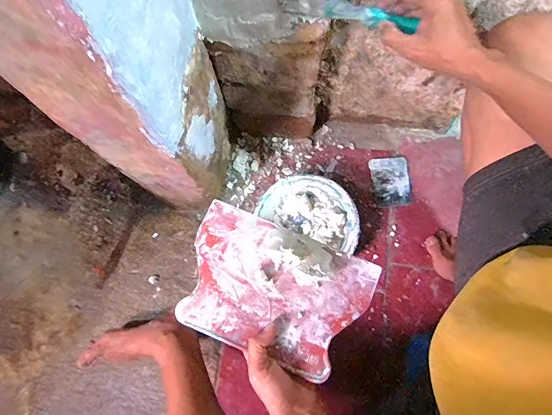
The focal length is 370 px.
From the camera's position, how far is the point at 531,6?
18.57 inches

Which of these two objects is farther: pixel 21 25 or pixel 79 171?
pixel 79 171

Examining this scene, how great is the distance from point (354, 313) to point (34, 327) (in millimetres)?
708

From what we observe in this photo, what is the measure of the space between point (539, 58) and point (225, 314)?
474mm

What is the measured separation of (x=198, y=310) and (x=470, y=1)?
51.0 centimetres

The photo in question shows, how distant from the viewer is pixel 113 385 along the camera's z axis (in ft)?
2.302

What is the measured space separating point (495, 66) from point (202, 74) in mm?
382

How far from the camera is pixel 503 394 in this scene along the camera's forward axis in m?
0.314

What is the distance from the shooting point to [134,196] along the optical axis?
2.680 feet

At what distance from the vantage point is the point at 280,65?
1.906ft

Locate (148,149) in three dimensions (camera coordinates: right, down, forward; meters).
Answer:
(-0.169, -0.077, 0.494)

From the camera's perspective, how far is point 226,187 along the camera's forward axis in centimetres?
79.7

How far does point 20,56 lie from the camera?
0.315 metres

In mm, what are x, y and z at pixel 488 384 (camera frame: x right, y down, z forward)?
(190, 158, 333)

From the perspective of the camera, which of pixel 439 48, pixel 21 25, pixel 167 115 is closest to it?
pixel 21 25

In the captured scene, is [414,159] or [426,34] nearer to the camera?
[426,34]

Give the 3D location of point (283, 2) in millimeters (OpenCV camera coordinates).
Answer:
(10, -250, 456)

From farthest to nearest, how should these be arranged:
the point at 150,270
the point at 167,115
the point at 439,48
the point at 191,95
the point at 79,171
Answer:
the point at 79,171 > the point at 150,270 > the point at 191,95 > the point at 167,115 > the point at 439,48

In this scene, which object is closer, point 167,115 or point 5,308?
point 167,115

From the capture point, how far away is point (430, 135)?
811mm

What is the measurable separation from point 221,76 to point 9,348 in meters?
0.695

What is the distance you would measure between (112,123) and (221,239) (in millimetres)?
182

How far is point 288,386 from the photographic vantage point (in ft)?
1.276
